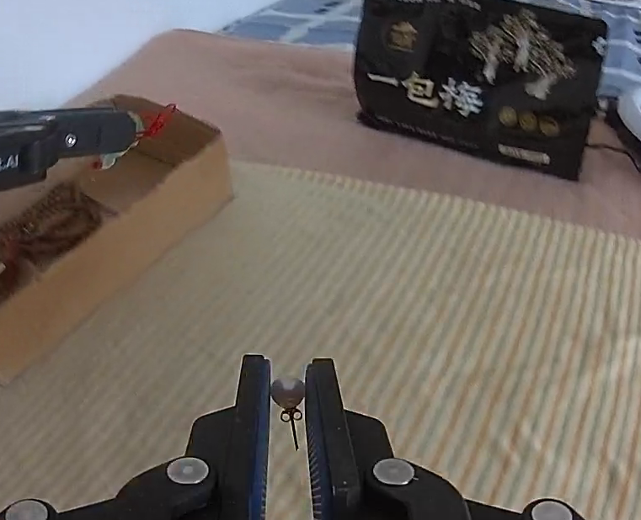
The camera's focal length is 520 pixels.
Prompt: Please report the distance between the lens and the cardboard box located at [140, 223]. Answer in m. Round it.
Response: 0.35m

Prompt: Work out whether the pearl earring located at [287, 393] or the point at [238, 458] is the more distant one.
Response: the pearl earring located at [287, 393]

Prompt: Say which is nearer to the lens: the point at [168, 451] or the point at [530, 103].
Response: the point at [168, 451]

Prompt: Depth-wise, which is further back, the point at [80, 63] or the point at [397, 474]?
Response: the point at [80, 63]

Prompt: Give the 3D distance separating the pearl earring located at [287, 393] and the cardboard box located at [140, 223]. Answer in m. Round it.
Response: 0.27m

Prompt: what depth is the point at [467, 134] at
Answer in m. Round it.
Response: 0.46m

